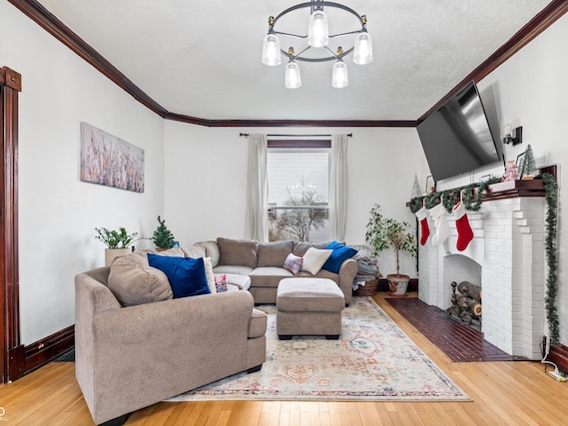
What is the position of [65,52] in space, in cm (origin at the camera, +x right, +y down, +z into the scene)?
(-191, -141, 293)

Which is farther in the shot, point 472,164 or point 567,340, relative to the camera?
point 472,164

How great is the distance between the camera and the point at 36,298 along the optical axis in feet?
8.51

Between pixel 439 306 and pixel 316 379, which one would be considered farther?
pixel 439 306

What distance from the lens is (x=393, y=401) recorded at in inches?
79.7

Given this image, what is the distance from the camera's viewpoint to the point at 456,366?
2472mm

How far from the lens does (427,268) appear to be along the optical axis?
436cm

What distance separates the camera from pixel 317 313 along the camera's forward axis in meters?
3.06

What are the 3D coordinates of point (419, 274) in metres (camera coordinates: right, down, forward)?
(2.01, 0.91, 4.72)

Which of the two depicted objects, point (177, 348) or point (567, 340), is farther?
point (567, 340)

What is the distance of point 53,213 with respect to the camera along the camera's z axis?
278 cm

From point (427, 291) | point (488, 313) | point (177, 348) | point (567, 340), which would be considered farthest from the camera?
point (427, 291)

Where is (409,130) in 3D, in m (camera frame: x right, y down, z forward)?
(2.05, -1.35, 5.20)

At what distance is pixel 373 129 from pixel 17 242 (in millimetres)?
4678

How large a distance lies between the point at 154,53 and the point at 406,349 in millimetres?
3614

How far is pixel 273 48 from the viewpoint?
2221 millimetres

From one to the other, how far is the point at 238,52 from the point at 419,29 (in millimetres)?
1638

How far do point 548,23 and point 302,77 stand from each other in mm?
2199

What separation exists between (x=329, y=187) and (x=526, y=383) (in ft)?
11.8

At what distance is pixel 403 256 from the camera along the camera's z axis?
5.11 metres

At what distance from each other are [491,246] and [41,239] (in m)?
3.85

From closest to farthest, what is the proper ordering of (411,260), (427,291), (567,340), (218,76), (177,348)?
(177,348) < (567,340) < (218,76) < (427,291) < (411,260)

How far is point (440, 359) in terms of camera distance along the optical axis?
8.53 feet
